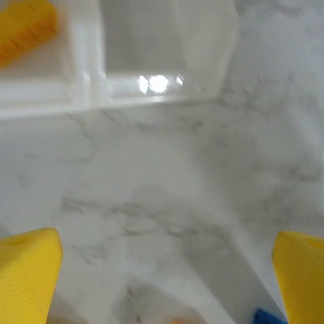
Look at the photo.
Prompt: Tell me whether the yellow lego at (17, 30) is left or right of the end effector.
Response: Left

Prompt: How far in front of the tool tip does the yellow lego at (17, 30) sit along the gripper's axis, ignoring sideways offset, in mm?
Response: ~149 mm

